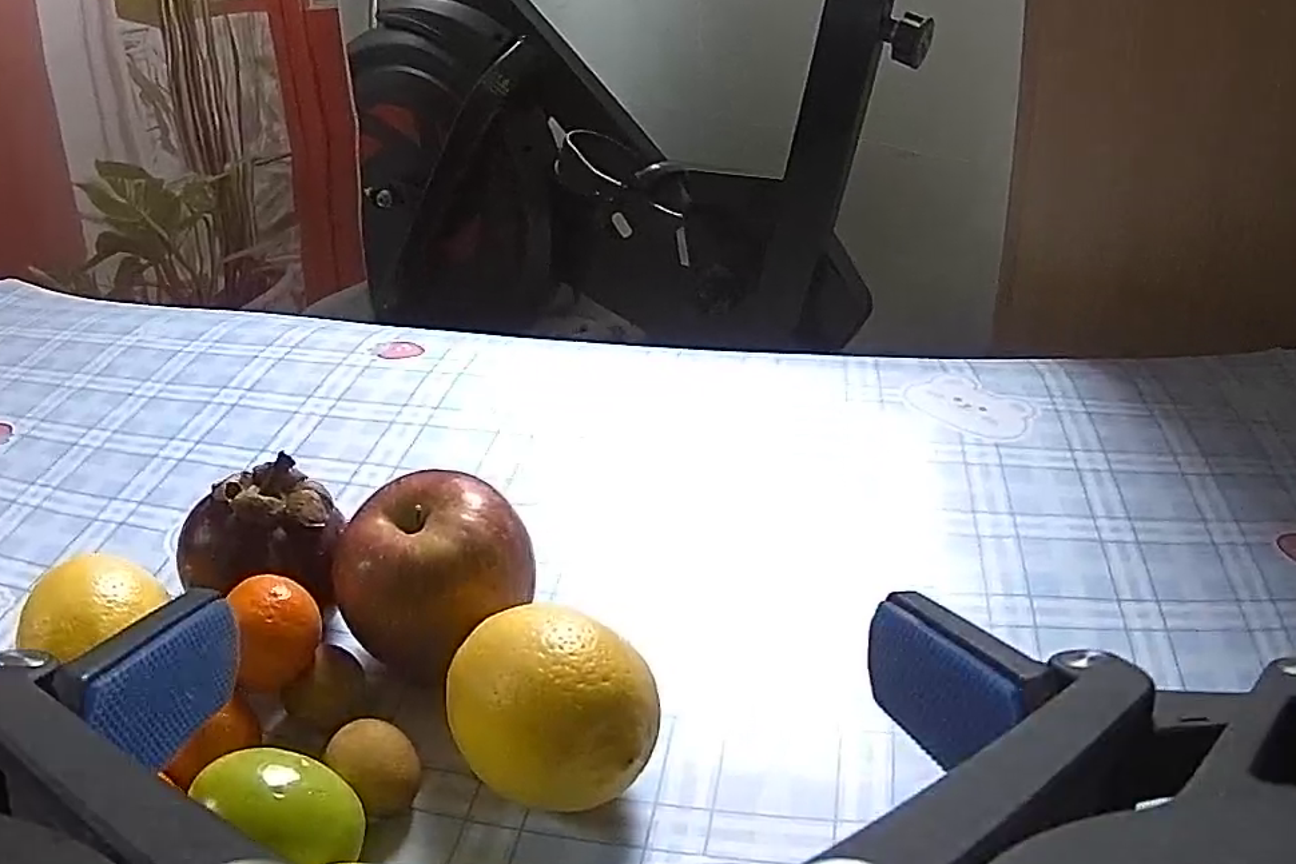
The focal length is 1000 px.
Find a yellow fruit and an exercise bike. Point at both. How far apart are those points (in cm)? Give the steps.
Yellow fruit: at (551, 705), depth ≈ 24.8 cm
Exercise bike: at (513, 180), depth ≈ 124.4 cm
Difference in the image plane ≈ 32.6 cm
Depth difference = 124.4 - 24.8 = 99.6 cm
Total distance = √(difference in the image plane² + depth difference²) = √(32.6² + 99.6²) = 104.8 cm
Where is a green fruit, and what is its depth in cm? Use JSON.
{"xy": [275, 795], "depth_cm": 22.5}
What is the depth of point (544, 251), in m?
1.264
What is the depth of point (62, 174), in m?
0.954
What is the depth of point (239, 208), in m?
1.144
